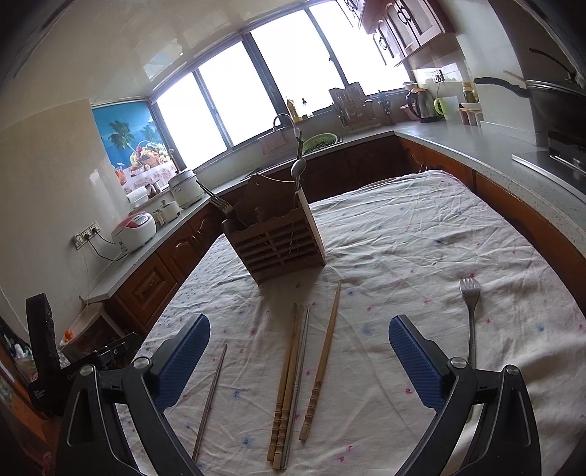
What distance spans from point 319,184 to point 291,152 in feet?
2.034

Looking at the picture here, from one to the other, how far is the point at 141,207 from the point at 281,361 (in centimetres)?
191.9

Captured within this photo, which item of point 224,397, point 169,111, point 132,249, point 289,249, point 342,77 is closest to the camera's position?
point 224,397

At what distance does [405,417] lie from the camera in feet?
0.478

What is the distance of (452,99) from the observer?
2.700 ft

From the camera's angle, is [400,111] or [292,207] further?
[400,111]

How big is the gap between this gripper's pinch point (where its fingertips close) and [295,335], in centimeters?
18.0

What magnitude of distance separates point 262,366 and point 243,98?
2.379m

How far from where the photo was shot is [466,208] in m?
0.352

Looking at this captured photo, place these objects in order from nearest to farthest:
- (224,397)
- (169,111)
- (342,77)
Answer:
1. (224,397)
2. (342,77)
3. (169,111)

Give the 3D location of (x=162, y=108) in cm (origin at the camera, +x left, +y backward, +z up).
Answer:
(162.5, -193.4, 171.2)

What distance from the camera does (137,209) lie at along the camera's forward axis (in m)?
1.529

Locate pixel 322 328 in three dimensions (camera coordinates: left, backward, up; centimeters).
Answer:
(-3.3, -28.6, -10.2)

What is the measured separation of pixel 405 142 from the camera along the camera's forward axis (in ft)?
3.418

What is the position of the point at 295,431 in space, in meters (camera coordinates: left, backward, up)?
(0.003, -0.176, -0.183)

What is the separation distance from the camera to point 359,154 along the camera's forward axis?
1.313m

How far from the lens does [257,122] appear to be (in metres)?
1.989

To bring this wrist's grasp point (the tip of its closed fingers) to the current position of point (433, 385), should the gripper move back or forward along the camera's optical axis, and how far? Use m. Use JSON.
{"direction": "back", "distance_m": 0.069}

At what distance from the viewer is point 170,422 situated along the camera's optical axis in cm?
21.3

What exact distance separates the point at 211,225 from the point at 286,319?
4.849 feet

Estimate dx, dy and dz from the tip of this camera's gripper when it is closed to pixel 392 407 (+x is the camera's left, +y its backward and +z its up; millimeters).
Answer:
(-88, -32, -111)

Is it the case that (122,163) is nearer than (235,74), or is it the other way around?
(122,163)

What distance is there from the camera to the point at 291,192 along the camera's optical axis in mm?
400

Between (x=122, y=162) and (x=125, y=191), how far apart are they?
301 millimetres

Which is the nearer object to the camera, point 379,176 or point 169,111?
point 379,176

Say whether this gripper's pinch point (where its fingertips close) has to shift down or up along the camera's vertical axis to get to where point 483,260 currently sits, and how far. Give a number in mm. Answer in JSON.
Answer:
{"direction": "up", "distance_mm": 24}

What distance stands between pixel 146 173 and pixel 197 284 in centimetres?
198.5
